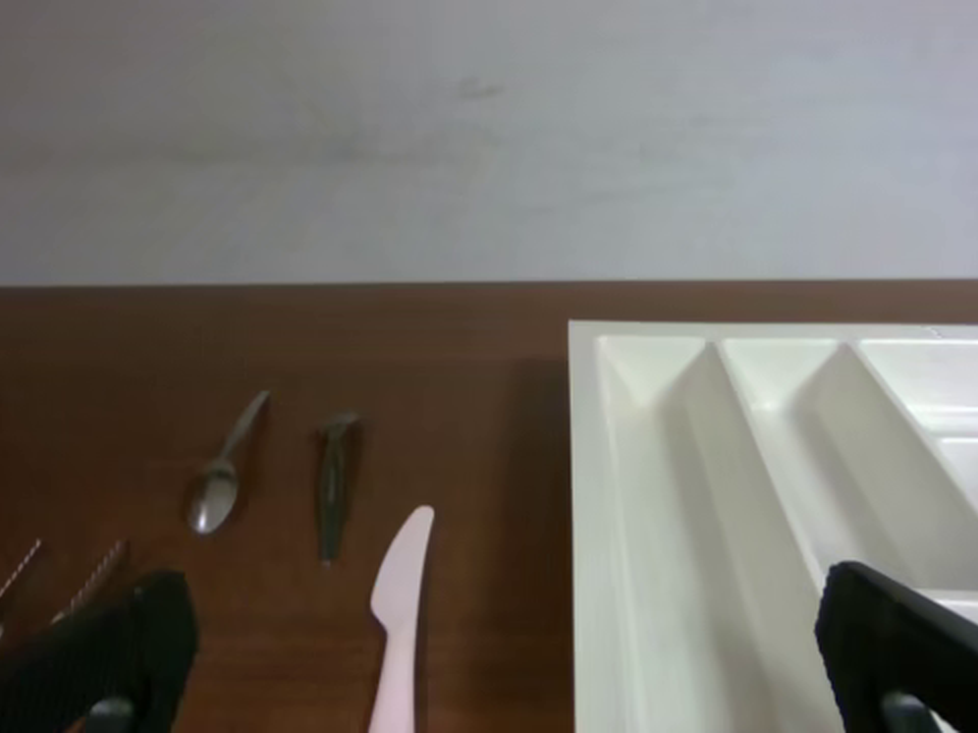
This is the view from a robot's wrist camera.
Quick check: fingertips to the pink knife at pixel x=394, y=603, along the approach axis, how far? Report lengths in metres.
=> 0.152 m from the fingertips.
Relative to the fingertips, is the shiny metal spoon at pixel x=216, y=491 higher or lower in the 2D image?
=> The shiny metal spoon at pixel x=216, y=491 is higher in the 2D image.
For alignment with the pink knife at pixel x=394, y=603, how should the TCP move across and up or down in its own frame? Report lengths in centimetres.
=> The alignment correction needed for the pink knife at pixel x=394, y=603 in gripper coordinates is 5.3 cm to the left and 15.6 cm down.
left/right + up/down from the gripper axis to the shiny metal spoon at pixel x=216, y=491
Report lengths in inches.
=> The gripper should go 6.3 in to the left and 5.8 in down.
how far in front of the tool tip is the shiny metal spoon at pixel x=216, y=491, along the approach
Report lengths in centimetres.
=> Estimated 22.2 cm.
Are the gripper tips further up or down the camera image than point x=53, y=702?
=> The gripper tips are further up in the camera image.
